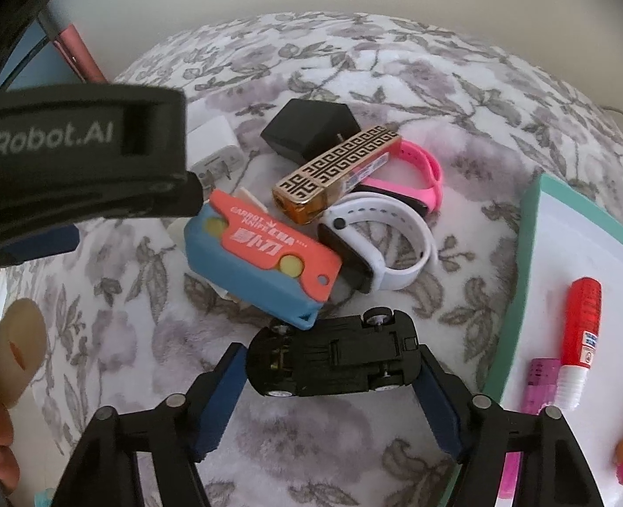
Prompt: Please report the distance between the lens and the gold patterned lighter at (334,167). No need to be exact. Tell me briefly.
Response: The depth is 13 cm.

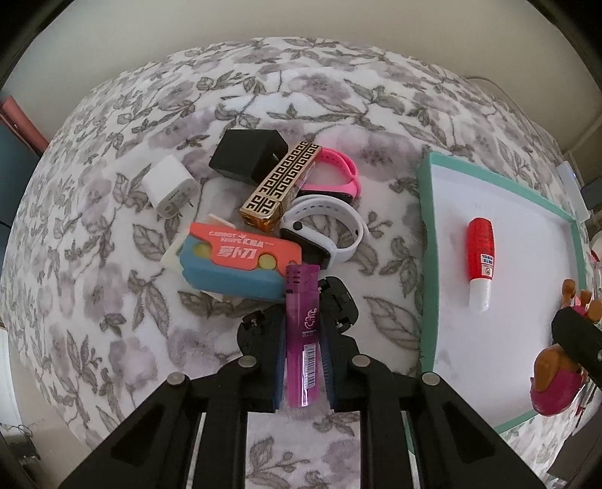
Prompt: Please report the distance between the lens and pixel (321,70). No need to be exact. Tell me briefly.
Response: The depth is 23 cm.

